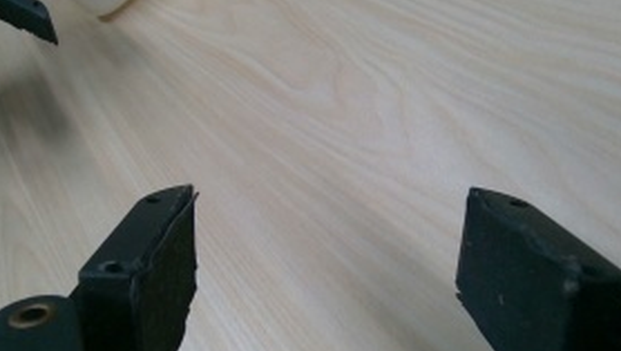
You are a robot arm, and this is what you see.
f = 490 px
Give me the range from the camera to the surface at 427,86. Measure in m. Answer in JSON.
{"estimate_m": 0.204}
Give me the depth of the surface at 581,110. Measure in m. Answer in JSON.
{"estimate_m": 0.173}
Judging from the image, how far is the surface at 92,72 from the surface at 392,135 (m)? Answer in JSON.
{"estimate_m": 0.222}
